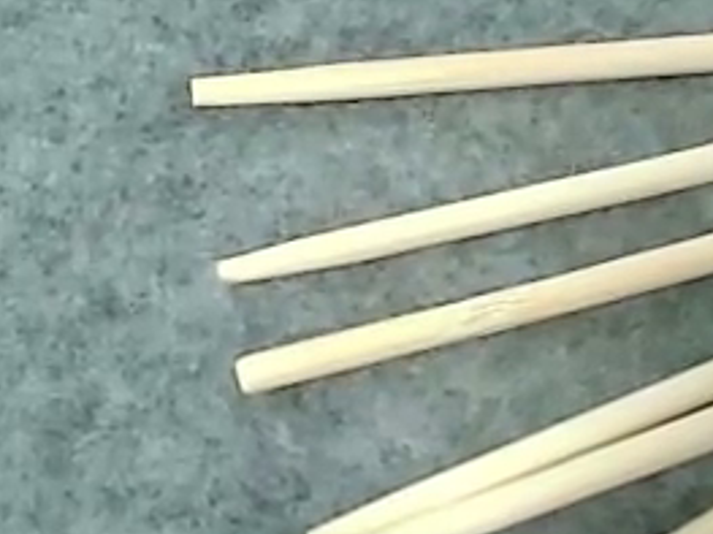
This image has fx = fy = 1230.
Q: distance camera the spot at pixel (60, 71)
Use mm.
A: roughly 170 mm
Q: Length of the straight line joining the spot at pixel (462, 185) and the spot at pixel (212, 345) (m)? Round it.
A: roughly 0.04 m
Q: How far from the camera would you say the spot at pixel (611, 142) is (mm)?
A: roughly 174 mm
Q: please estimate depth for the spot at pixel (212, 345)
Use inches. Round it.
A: roughly 6 in
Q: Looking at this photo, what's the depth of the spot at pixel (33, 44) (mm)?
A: roughly 171 mm
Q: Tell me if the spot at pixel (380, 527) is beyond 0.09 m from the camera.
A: yes
